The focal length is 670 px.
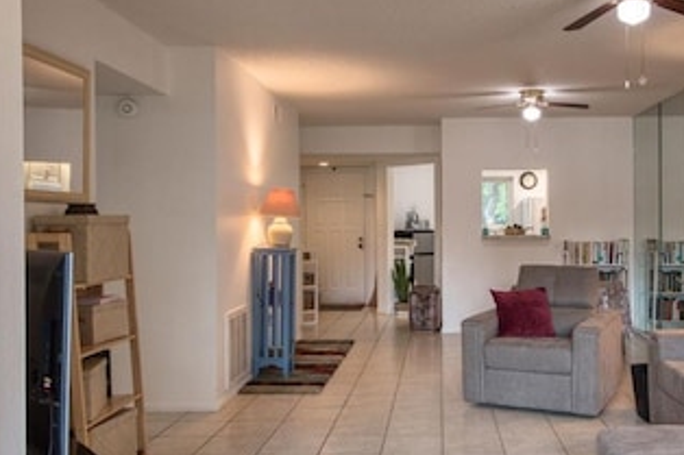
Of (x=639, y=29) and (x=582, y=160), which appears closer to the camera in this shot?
(x=639, y=29)

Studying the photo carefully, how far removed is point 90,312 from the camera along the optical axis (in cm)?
342

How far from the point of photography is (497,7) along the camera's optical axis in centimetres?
352

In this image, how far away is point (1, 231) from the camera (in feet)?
5.58

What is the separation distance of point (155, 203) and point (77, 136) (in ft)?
3.31

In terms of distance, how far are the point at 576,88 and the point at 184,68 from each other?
3.15m

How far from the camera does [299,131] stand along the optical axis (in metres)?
7.93

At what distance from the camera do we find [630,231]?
6929mm

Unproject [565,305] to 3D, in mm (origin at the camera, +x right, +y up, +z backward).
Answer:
(1713, -604, -4882)

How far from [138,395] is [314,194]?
6581mm

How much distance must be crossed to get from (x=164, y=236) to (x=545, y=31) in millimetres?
2813

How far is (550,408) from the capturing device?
4145mm

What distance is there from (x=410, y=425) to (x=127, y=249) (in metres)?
1.91

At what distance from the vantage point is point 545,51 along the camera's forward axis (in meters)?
4.36

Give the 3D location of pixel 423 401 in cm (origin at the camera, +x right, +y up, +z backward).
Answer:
(59, -123, -468)

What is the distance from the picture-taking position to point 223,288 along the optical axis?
190 inches

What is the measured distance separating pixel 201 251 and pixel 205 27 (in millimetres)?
1436

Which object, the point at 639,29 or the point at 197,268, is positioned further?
the point at 197,268

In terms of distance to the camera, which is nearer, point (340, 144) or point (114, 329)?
point (114, 329)

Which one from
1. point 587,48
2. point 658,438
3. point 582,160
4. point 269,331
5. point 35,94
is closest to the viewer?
point 658,438

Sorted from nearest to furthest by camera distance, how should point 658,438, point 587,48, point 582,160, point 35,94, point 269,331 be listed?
point 658,438
point 35,94
point 587,48
point 269,331
point 582,160

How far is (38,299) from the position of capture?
190cm

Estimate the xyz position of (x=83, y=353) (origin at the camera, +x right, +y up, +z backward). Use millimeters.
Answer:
(-1131, -576, -3353)
